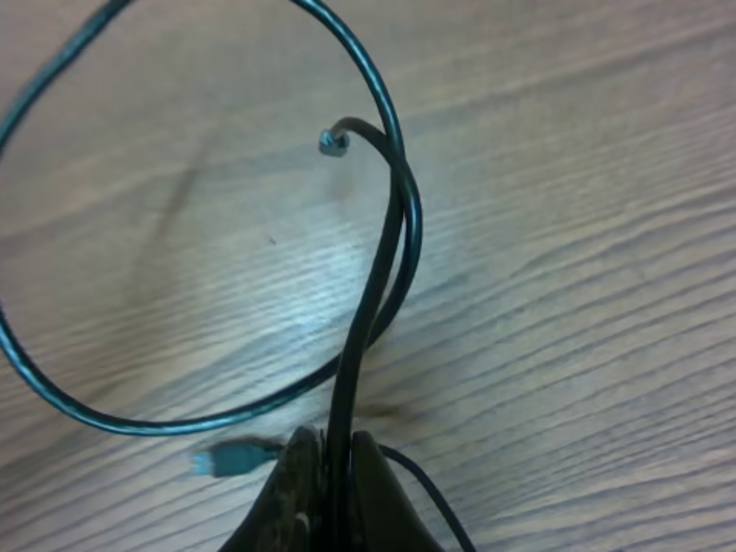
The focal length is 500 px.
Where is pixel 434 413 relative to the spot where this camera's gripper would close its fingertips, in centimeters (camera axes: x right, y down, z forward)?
(3.8, 3.5, 15.9)

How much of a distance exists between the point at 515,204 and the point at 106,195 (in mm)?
222

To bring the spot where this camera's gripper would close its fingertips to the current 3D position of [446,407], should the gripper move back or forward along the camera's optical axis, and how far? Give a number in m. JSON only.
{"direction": "forward", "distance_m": 0.160}

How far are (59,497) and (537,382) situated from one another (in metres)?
0.253

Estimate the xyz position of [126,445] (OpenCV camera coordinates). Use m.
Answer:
(-0.125, 0.088, 0.251)

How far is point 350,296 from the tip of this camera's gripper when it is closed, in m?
0.168

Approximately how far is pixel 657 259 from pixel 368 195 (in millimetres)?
153

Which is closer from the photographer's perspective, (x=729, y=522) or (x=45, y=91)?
(x=729, y=522)

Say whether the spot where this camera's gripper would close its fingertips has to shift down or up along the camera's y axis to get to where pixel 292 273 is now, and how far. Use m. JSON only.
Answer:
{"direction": "up", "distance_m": 0.036}

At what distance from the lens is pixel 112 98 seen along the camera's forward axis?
273mm

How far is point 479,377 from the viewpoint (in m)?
0.256

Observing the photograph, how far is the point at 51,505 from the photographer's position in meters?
0.248

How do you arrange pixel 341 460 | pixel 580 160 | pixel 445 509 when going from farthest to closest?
pixel 580 160 > pixel 445 509 > pixel 341 460

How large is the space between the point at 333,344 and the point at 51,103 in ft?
0.691

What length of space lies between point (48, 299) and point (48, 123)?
0.100 m

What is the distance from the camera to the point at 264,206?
0.266m

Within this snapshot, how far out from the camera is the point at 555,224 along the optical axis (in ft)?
0.870

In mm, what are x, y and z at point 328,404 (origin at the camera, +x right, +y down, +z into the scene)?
(-20, 65, 255)

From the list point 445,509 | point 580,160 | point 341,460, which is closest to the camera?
point 341,460

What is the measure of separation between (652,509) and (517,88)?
0.226 metres

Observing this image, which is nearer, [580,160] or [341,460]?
[341,460]

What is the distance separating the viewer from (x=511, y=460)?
0.826 feet

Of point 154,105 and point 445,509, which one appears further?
point 154,105

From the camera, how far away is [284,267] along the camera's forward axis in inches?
10.32

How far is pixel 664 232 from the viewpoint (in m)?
0.265

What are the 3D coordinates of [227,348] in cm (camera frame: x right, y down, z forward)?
(-7.4, 3.8, 25.7)

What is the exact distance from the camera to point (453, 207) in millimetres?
266
